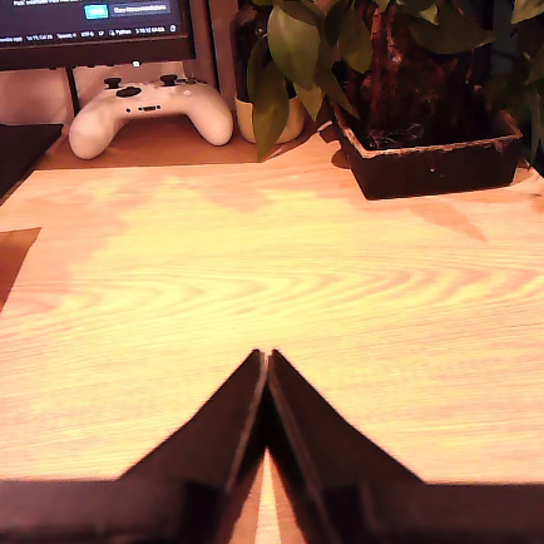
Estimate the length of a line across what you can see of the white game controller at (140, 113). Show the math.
Actual span ≈ 14.6 cm
Opposite edges: (73, 121), (225, 105)
Span in pixels = √((225 - 73)² + (121 - 105)²) = 153 px
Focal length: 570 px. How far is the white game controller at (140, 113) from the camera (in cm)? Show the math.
Depth = focal length · actual span / span in pixels = 570 · 14.6 / 153 = 54.4 cm
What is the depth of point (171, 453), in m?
0.086
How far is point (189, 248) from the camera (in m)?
0.413
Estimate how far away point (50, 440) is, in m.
0.283
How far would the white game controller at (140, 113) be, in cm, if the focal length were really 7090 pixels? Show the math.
Depth = focal length · actual span / span in pixels = 7090 · 14.6 / 153 = 676.6 cm
